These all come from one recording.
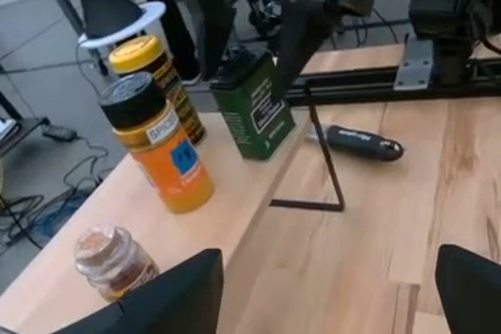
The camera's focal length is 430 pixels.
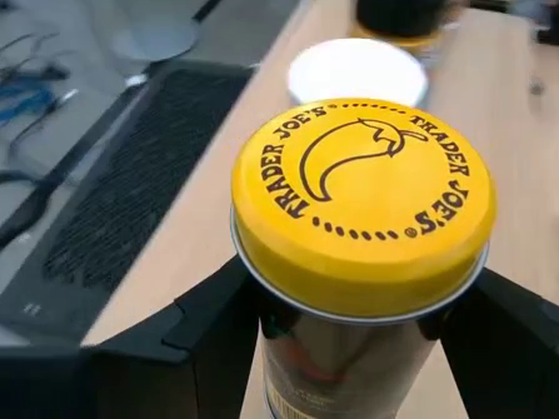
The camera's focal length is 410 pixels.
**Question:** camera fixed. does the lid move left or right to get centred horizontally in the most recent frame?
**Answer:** left

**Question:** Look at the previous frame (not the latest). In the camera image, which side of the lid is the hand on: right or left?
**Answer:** right

